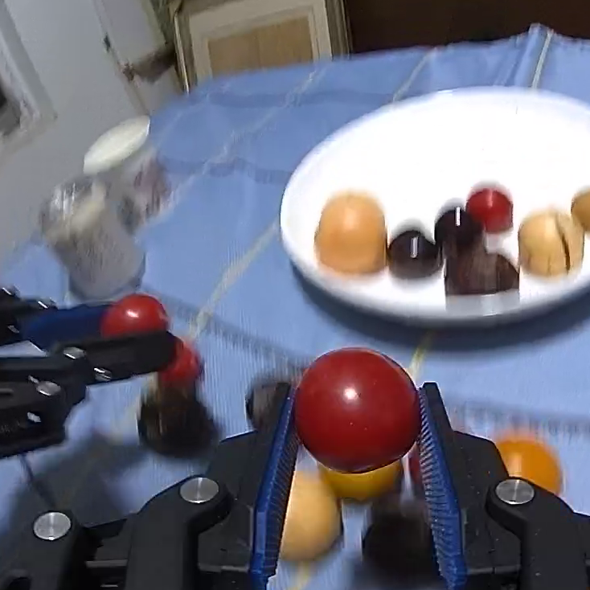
From the viewpoint of this photo, the dark fruit at (415,256) is 11.2 inches away.
When the white plate and the orange at (526,456) are compared by distance to the camera, the closer is the orange.
Side to side, the width of the dark fruit at (415,256) is about 1.2 inches.
